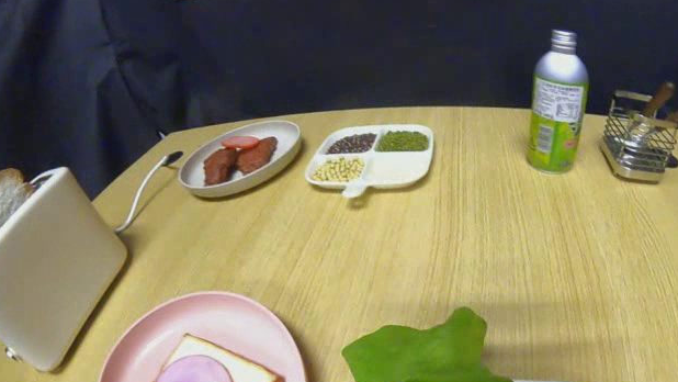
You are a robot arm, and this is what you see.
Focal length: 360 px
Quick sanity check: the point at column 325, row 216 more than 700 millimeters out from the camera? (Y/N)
N
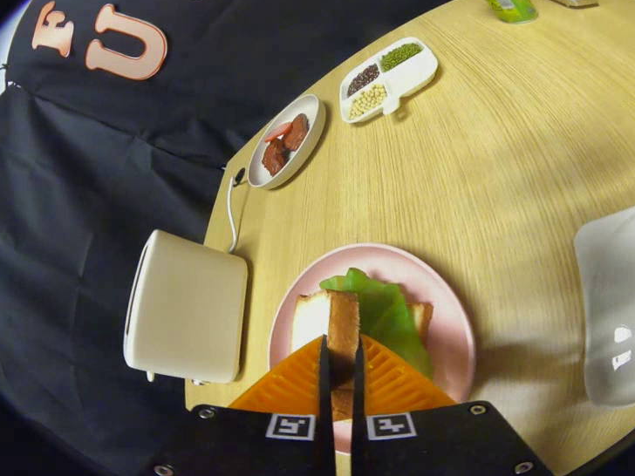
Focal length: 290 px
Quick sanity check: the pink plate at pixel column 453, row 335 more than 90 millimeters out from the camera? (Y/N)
Y
